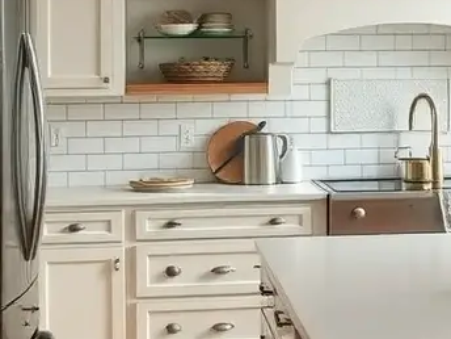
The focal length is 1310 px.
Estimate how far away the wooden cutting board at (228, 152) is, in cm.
625.4
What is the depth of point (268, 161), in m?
6.121
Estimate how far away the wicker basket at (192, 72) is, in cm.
603.5
